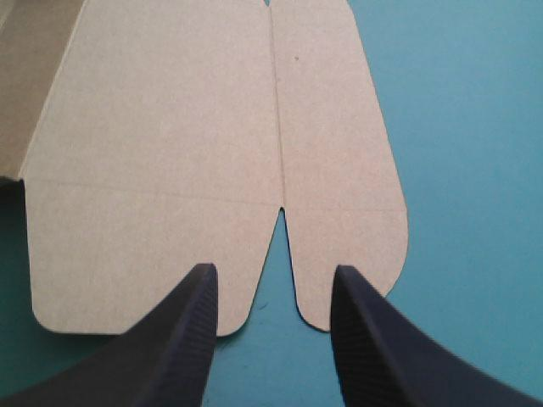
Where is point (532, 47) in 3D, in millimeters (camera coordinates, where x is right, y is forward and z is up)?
(305, 492, 159)

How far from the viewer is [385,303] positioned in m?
0.096

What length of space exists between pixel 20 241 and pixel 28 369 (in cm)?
8.5

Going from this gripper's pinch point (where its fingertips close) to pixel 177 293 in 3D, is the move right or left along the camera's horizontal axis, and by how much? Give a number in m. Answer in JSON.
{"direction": "left", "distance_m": 0.023}

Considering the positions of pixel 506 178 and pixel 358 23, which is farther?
pixel 358 23

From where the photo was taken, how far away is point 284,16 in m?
0.481

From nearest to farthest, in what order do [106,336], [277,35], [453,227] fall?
1. [106,336]
2. [453,227]
3. [277,35]

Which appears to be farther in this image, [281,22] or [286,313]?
[281,22]

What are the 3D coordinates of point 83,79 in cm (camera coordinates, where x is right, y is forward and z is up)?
(-16.0, 36.1, 8.9)

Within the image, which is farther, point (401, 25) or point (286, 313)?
point (401, 25)

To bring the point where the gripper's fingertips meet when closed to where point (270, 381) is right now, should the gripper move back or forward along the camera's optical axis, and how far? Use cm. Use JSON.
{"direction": "forward", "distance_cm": 13.1}

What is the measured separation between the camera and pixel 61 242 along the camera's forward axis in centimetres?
27.0

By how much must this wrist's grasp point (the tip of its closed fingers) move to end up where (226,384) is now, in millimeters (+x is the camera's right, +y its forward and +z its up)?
(-28, 128, -87)

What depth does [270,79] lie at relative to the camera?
41.2cm

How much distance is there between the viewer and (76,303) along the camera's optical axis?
24.9 cm

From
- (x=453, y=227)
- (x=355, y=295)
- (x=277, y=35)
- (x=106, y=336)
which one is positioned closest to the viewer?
(x=355, y=295)

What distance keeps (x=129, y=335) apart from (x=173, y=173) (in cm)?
24.7

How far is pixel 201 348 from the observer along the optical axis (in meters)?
0.099

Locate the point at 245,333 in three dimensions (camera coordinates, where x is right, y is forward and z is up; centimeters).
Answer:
(-1.6, 26.8, -9.5)

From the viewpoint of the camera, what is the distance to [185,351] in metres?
0.083

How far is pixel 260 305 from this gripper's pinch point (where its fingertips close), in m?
0.164

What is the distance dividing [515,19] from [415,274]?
0.401 meters

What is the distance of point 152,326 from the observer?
0.276ft

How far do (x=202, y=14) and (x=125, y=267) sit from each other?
301mm

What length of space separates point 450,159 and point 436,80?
0.354 ft

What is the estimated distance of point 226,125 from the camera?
363 millimetres

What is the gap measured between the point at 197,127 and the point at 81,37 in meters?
0.148
